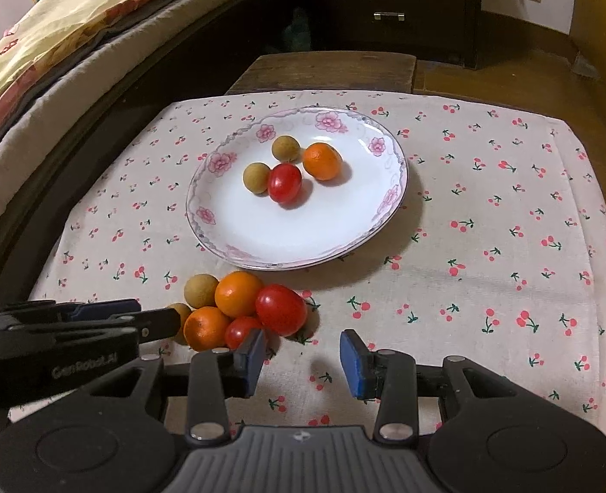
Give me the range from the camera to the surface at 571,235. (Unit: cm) Approximately 20.7 centimetres.
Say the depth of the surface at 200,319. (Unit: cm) Maybe 21.7 centimetres.
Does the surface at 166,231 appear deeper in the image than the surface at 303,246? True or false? True.
